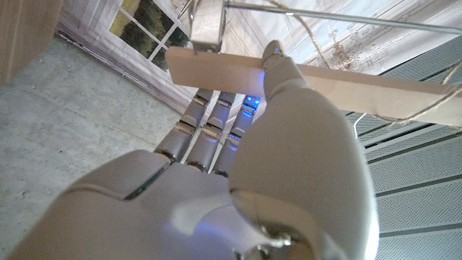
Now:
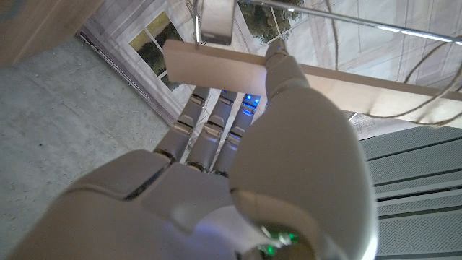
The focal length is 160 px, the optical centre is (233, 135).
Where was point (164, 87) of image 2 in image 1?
[157, 68]
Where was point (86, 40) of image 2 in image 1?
[66, 38]
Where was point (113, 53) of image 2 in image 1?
[97, 45]
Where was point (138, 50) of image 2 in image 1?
[121, 36]
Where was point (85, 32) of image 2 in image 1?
[63, 30]
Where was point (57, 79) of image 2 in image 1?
[53, 86]
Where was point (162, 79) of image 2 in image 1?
[152, 61]
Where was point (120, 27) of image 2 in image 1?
[94, 13]
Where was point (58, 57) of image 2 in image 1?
[47, 63]
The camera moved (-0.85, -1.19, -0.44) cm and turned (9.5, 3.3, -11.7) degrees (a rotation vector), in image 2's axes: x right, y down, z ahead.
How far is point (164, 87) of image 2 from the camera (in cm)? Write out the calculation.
Same point in image 1: (157, 68)
Lens distortion: small
Without the rotation = (157, 68) rotated by (-9.5, -3.3, 11.7) degrees = (163, 82)
Disparity in y = 82 - 87 = -5 px, too small to triangulate
Estimated depth ≈ 61.8 cm
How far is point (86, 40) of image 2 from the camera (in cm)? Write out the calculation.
Same point in image 1: (66, 38)
Lens distortion: small, but non-square pixels can throw off triangulation
Estimated depth ≈ 51.9 cm
